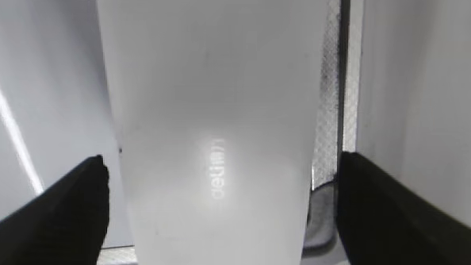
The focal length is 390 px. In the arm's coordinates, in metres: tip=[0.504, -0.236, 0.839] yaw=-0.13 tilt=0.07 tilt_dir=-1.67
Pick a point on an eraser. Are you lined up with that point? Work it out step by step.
Eraser: at (216, 115)
Where the gripper would land: (221, 173)
Error right in the image: about -0.002 m
Error up in the image: about 0.021 m
Image right, in the arm's axes = (cos(yaw), sin(yaw)) = (cos(-0.13), sin(-0.13)) = (0.992, -0.130)
Image up, in the arm's axes = (-sin(yaw), cos(yaw)) = (0.130, 0.992)
Move = error right * image right + error up * image up = -0.002 * (0.992, -0.130) + 0.021 * (0.130, 0.992) = (0.001, 0.021) m
Target = tip + move = (0.504, -0.236) + (0.001, 0.021) = (0.505, -0.215) m
Length of the move = sqrt(0.001^2 + 0.021^2) = 0.021 m
Lined up (within 0.02 m)? 0.021 >= 0.02, so no
